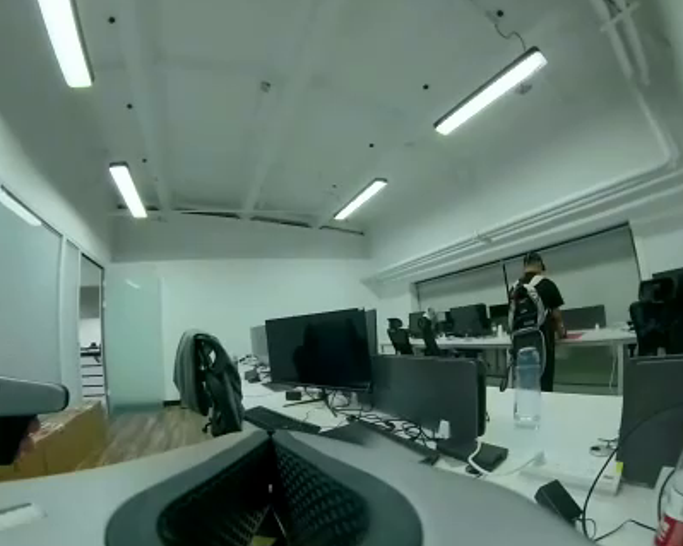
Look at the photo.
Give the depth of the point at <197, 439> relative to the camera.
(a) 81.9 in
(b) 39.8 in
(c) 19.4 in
a
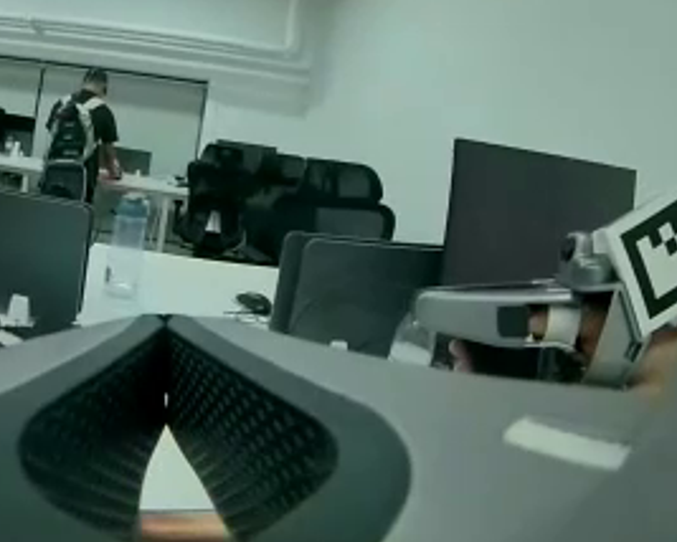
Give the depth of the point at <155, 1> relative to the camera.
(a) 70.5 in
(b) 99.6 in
b
